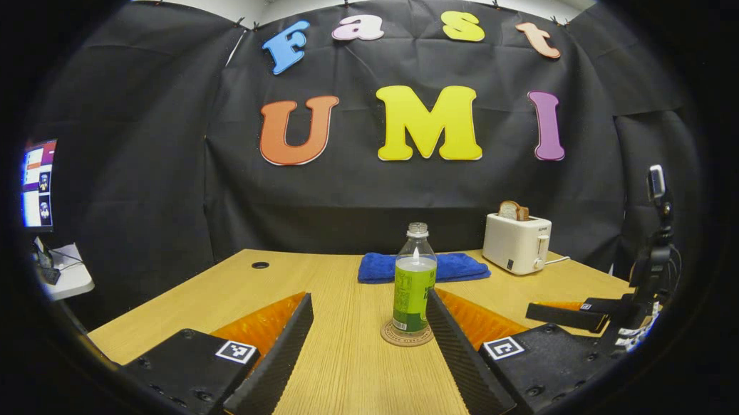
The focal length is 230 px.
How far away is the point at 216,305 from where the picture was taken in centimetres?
33.1

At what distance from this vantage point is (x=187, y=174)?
62.8cm

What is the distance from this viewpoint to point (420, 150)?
0.655 meters

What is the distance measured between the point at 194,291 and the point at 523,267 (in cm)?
77.7

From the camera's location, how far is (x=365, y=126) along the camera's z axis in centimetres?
67.3

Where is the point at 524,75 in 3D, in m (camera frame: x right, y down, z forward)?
(0.602, -0.571, 0.582)

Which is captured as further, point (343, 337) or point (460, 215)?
point (460, 215)

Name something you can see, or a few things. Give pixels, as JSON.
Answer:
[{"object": "lit screen", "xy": [39, 184]}]

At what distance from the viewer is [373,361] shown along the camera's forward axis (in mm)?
228

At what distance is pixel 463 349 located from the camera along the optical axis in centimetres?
7.3

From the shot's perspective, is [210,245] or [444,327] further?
[210,245]

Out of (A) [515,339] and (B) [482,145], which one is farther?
(B) [482,145]

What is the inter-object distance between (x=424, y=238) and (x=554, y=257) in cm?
58.6

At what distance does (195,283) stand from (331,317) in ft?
1.167

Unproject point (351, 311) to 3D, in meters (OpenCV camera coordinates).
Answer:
(-0.030, 0.206, 0.359)

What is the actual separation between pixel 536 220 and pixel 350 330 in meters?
0.536

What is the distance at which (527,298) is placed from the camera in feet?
1.127

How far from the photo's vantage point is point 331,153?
2.252 feet
